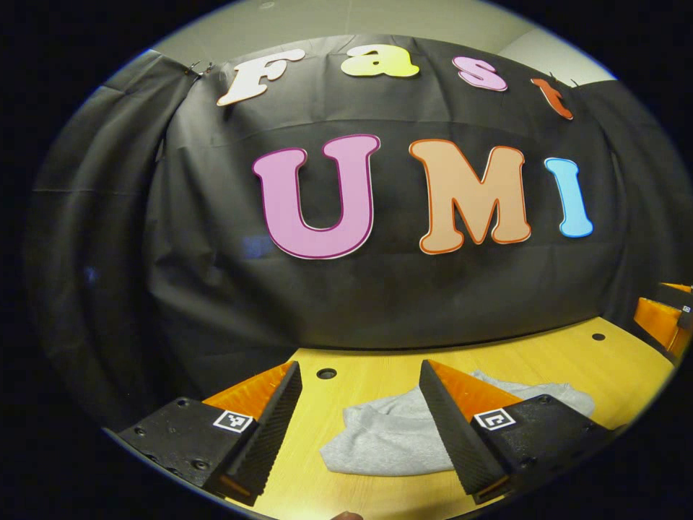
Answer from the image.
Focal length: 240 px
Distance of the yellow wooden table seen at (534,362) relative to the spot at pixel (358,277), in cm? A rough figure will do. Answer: About 51 cm
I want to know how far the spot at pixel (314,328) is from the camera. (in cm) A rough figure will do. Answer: About 55 cm
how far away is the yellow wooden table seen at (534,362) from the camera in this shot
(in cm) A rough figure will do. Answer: About 37 cm
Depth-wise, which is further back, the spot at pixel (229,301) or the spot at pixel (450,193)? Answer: The spot at pixel (229,301)
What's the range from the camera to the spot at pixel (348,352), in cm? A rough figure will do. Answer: About 60 cm
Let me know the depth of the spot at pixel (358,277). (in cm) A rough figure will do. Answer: About 50 cm
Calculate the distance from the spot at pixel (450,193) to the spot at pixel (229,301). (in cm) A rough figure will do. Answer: About 60 cm
